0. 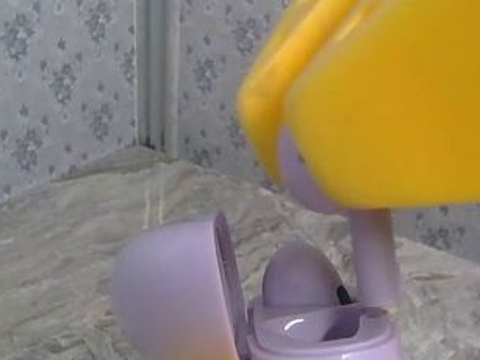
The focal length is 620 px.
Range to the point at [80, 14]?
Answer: 741 mm.
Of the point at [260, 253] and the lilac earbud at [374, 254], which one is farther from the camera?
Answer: The point at [260, 253].
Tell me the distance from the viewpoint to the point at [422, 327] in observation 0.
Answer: 532 mm.
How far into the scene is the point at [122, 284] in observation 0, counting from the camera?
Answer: 82 mm.
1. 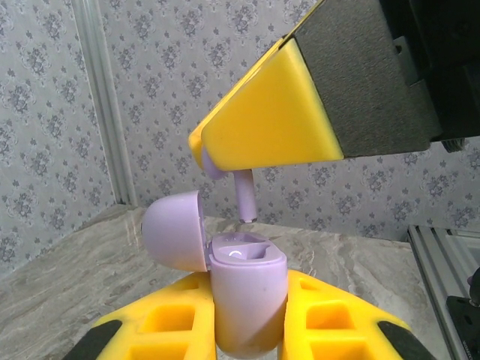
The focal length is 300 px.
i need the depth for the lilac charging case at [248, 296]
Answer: 69 mm.
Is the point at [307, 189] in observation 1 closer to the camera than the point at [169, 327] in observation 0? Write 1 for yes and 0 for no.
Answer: 0
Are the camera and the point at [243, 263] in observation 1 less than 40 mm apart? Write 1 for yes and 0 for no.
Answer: 0
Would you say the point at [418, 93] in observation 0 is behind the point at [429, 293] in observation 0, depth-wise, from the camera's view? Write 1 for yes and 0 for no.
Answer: 0
